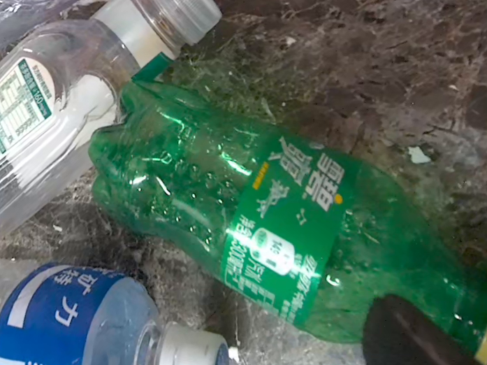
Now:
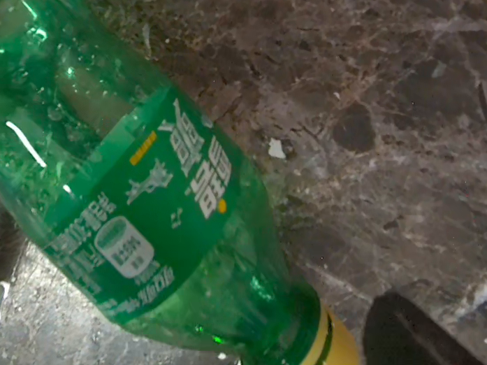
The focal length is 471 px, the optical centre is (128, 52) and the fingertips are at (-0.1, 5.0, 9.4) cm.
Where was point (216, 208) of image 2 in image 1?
[333, 202]
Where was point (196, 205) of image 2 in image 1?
[315, 203]
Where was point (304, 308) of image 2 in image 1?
[479, 279]
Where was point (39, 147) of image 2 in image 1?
[201, 207]
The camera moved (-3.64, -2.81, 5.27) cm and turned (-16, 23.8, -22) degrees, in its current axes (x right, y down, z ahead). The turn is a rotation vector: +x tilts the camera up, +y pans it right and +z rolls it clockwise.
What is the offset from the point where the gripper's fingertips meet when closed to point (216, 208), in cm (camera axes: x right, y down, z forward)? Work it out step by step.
In image 1: (333, 202)
Lens distortion: small
Without the rotation = (333, 202) rotated by (16, -23.8, 22) degrees = (86, 84)
Disparity in x = 86 − 216 = -130 px
Pixels from centre = 86 − 128 = -42 px
Depth = (focal length × move right − pixels from centre × move ahead) / disparity = (471 × (-3.64) − (-42) × 5.27) / (-130) = (-1714.44 − (-221.34)) / (-130) = -1493.1 / (-130) = 11.5 cm
Right of the camera ≈ 2.2 cm
Down from the camera ≈ 3.6 cm
Offset = (right, down, depth) − fingertips = (2.2, 3.6, 11.5) − (-0.1, 5.0, 9.4) = (2.3, -1.4, 2.1) cm
Between the fingers? no
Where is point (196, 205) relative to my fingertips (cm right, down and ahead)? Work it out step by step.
In image 1: (315, 203)
Lens distortion: small
Without the rotation = (315, 203) rotated by (16, -23.8, 22) degrees = (71, 81)
Disparity in x = 71 − 196 = -125 px
Pixels from centre = 71 − 128 = -57 px
Depth = (focal length × move right − pixels from centre × move ahead) / disparity = (471 × (-3.64) − (-57) × 5.27) / (-125) = (-1714.44 − (-300.39)) / (-125) = -1414.05 / (-125) = 11.3 cm
Right of the camera ≈ 1.6 cm
Down from the camera ≈ 3.4 cm
Offset = (right, down, depth) − fingertips = (1.6, 3.4, 11.3) − (-0.1, 5.0, 9.4) = (1.7, -1.6, 1.9) cm
Between the fingers? no
